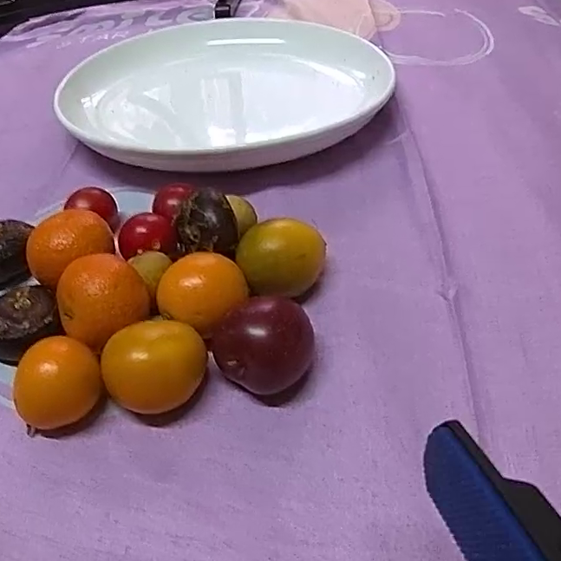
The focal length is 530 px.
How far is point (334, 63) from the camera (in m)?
0.411
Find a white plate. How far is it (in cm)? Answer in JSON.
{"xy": [219, 95], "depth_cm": 40.3}
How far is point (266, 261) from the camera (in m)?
0.230
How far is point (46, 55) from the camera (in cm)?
54.8
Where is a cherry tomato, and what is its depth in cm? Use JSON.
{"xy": [142, 232], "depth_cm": 26.3}
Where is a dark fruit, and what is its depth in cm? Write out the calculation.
Position in the image: (263, 342)
Edge pixels: (219, 368), (310, 323)
Size in pixels = √((310 - 219)² + (368 - 323)²) = 102 px
Real size ≈ 3.9 cm
Distance = focal length · real size / size in pixels = 530 · 3.9 / 102 = 20.3 cm
